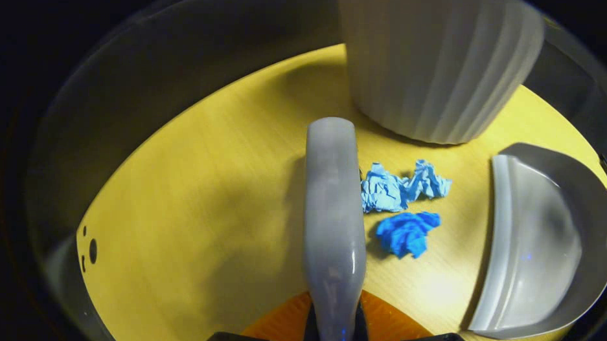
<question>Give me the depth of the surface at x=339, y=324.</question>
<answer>3.0 inches.</answer>
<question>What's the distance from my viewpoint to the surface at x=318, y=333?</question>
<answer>3.0 inches.</answer>
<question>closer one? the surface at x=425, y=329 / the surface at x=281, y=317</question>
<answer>The surface at x=425, y=329.</answer>
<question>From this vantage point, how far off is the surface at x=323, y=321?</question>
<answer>3.1 inches.</answer>
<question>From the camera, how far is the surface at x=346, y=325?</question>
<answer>3.0 inches.</answer>
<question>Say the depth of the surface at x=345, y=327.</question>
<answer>3.0 inches.</answer>
